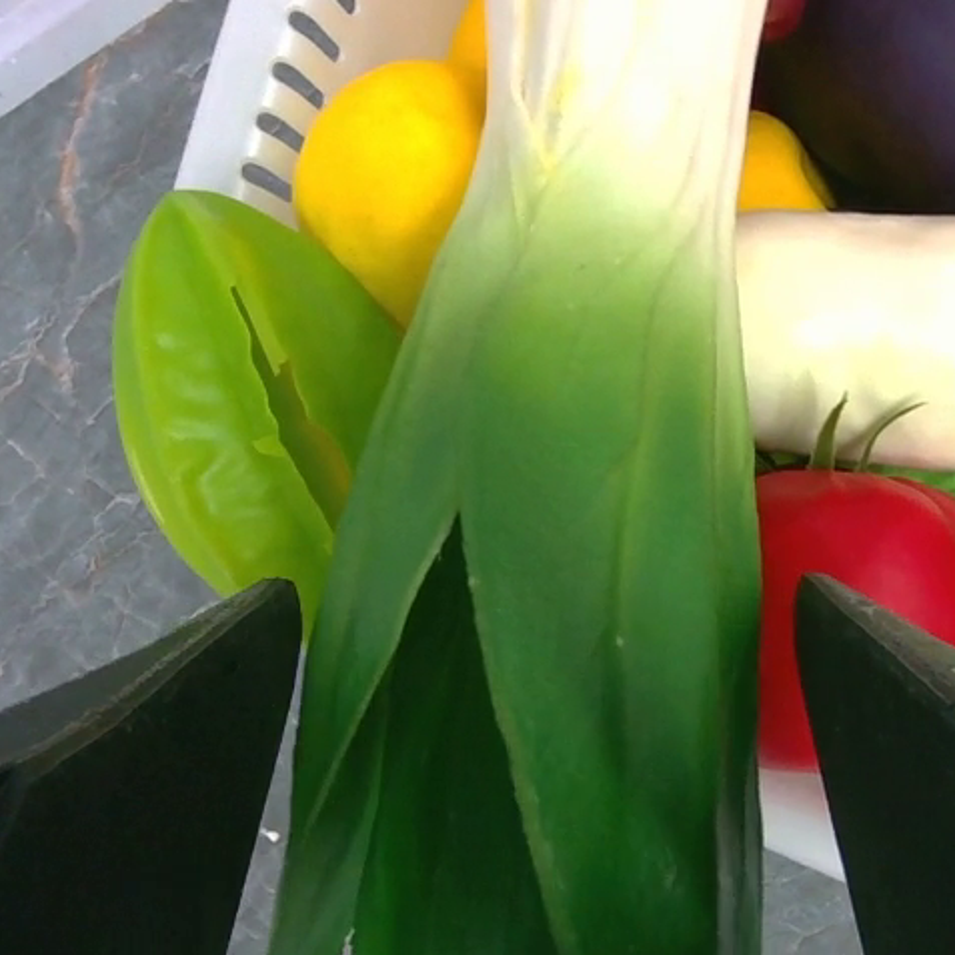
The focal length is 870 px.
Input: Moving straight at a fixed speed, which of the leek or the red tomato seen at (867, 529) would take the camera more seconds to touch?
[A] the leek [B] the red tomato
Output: B
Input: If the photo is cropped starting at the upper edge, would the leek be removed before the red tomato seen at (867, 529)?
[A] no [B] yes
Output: A
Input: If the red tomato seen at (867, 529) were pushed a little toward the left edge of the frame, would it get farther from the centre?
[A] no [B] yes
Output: A
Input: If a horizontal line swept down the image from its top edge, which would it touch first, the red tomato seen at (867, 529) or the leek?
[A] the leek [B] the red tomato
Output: B
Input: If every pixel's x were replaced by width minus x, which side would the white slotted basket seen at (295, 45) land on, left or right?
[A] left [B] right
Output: B
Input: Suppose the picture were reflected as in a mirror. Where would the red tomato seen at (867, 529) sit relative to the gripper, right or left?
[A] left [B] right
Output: A
